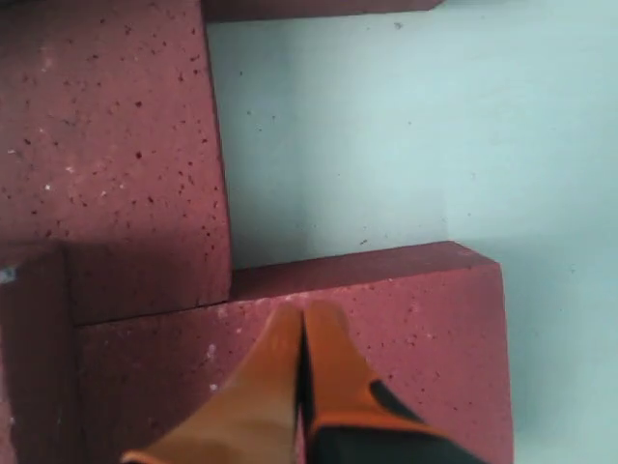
the corner brick at (415, 319) distance to camera:
201 millimetres.
the corner brick at (415, 319) side-to-side offset:
46 millimetres to the right.
